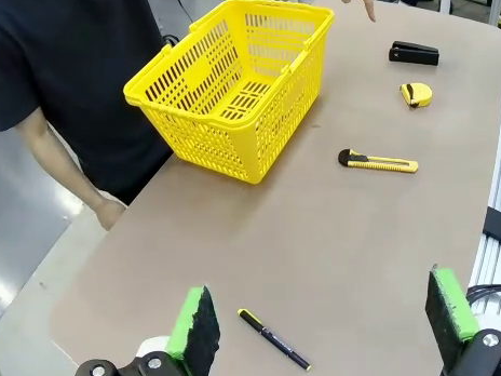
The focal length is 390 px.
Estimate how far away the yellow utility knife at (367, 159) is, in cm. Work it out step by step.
True size: about 14.3 cm
Opposite edges: (338, 157), (416, 164)
Size in the image = sqrt((416 - 338)^2 + (164 - 157)^2) = 78 px
Distance = focal length * true size / size in the image = 390 * 14.3 / 78 = 71.5 cm
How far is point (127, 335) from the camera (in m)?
0.53
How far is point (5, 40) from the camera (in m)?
0.51
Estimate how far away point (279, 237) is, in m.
0.62
